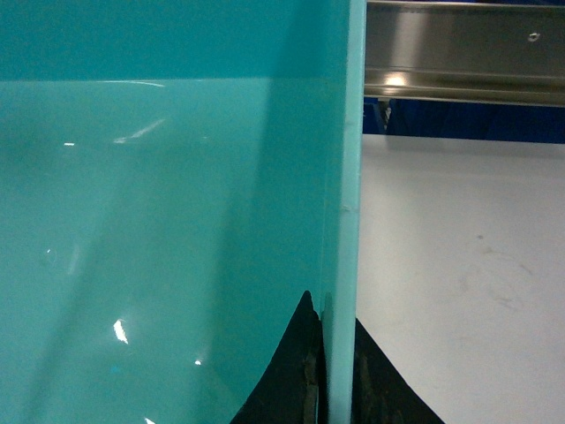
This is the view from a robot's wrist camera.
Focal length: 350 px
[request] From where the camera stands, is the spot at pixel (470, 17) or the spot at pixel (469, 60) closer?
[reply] The spot at pixel (470, 17).
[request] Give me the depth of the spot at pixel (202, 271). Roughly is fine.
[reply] Around 17 centimetres.
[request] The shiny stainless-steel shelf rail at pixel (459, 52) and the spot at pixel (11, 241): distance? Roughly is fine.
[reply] Around 41 centimetres.
